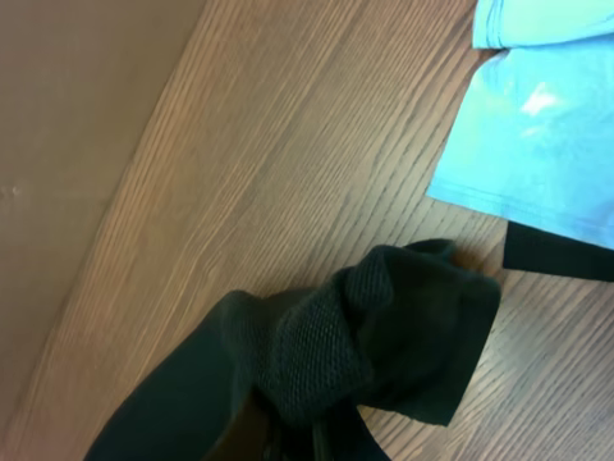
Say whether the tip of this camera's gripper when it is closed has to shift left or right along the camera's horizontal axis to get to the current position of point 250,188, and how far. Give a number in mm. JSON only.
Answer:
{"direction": "left", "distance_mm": 54}

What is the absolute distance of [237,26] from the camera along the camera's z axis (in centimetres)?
42.0

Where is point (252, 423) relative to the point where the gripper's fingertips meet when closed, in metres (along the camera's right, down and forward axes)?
(-0.005, -0.005, -0.032)

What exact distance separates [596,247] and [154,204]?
41.9 cm

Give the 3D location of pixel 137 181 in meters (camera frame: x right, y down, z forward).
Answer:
(-0.200, -0.058, 0.482)

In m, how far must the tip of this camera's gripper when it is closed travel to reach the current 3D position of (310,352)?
0.022

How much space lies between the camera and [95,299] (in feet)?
1.691

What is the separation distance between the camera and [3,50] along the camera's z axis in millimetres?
318

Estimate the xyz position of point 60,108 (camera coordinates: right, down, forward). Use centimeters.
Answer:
(-23.3, -11.6, 38.3)

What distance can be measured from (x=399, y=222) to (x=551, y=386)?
162 mm

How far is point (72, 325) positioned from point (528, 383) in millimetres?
524

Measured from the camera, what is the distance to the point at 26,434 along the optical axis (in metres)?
0.581

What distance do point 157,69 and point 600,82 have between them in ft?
1.323

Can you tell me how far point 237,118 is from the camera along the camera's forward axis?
42.1cm

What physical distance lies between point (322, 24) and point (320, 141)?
10.7cm

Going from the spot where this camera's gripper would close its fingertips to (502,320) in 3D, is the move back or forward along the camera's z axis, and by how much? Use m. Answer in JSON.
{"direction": "forward", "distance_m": 0.221}

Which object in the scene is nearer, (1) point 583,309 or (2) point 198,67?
(1) point 583,309

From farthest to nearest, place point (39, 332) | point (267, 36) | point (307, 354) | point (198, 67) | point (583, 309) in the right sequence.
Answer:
point (39, 332)
point (198, 67)
point (267, 36)
point (583, 309)
point (307, 354)

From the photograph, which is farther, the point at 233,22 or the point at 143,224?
the point at 143,224

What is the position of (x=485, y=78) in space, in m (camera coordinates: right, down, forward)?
(0.135, -0.115, 0.317)

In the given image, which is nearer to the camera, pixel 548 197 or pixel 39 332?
pixel 548 197

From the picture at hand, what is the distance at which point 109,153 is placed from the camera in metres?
0.459

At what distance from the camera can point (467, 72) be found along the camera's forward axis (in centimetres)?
32.6

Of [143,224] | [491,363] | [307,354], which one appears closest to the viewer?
[307,354]

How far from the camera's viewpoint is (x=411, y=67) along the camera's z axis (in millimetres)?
345

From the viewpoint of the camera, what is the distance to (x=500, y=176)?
0.314m

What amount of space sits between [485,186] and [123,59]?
358mm
